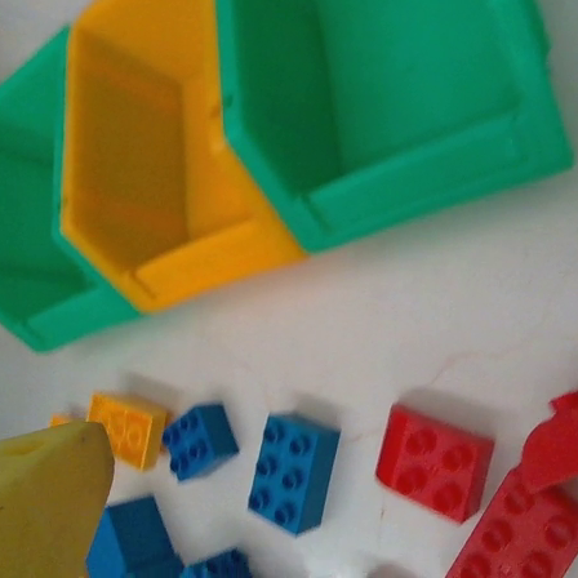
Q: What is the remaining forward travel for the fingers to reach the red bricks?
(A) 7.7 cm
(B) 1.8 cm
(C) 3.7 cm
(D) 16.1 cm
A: A
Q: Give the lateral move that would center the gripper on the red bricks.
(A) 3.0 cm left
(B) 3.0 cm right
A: B
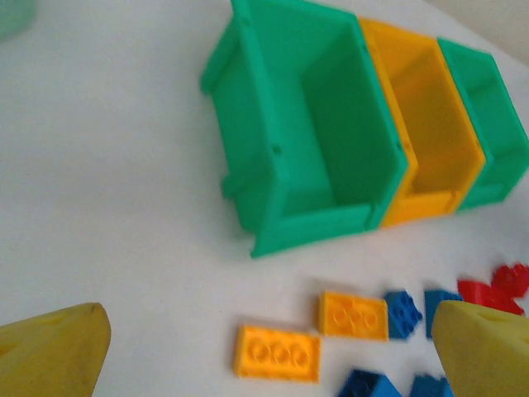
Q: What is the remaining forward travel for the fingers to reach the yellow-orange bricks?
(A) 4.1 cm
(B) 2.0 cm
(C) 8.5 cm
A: C
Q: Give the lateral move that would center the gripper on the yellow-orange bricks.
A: 0.6 cm right
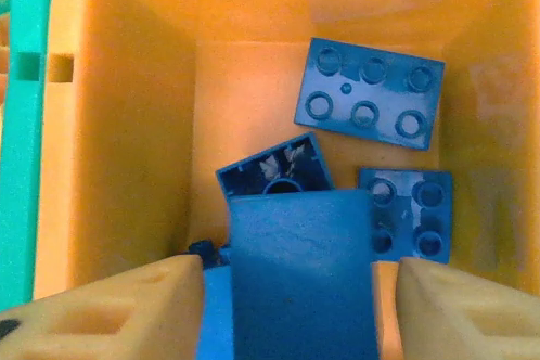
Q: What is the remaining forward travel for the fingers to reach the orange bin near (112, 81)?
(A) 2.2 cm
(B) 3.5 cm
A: B
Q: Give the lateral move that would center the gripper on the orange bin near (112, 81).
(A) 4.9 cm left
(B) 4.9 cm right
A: A
